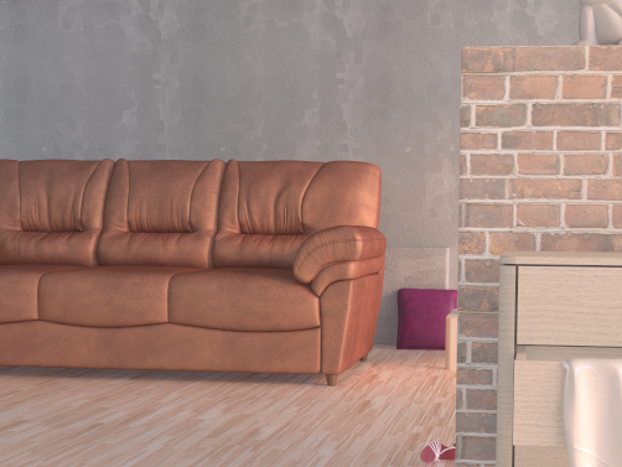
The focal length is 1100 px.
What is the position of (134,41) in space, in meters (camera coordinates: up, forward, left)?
(1.07, 6.43, 0.99)

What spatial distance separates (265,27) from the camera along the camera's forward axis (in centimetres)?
628

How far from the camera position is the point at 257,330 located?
4.50m

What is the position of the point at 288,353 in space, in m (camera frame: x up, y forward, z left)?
(-0.49, 4.48, 0.09)

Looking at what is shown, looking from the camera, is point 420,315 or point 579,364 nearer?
point 579,364

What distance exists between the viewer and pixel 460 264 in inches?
95.9

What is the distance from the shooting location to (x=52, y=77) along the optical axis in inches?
257

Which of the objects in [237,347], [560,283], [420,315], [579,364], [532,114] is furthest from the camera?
[420,315]

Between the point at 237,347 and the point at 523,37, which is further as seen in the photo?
the point at 523,37

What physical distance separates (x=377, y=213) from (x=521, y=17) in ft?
5.15

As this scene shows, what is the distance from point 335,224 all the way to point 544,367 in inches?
134

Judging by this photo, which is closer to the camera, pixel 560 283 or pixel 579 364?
pixel 579 364

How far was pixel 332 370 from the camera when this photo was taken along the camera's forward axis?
4444mm

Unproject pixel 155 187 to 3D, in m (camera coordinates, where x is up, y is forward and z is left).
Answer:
(0.21, 5.34, 0.73)

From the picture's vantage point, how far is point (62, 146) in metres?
6.53

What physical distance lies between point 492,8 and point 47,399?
328 cm

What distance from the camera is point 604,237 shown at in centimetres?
237

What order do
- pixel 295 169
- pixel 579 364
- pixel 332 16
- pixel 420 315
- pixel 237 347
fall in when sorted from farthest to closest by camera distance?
pixel 332 16
pixel 420 315
pixel 295 169
pixel 237 347
pixel 579 364

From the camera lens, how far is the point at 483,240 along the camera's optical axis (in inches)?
95.5

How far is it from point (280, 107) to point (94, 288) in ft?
6.62

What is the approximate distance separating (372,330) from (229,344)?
89 centimetres

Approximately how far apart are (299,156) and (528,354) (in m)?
4.23

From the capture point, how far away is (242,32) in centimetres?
630
